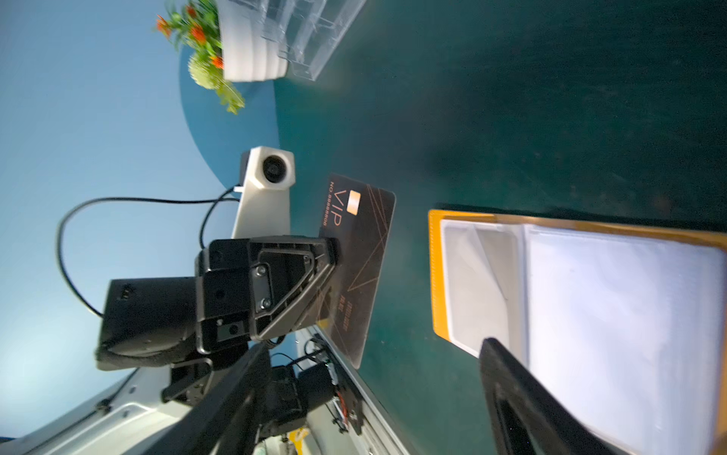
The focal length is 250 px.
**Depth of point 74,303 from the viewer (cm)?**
Approximately 53 cm

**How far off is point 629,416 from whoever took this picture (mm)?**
Approximately 128 mm

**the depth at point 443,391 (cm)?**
Approximately 24 cm

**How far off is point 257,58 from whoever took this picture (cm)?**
Approximately 48 cm

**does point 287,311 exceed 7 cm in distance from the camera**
Yes

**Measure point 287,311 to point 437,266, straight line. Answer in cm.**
Approximately 13 cm

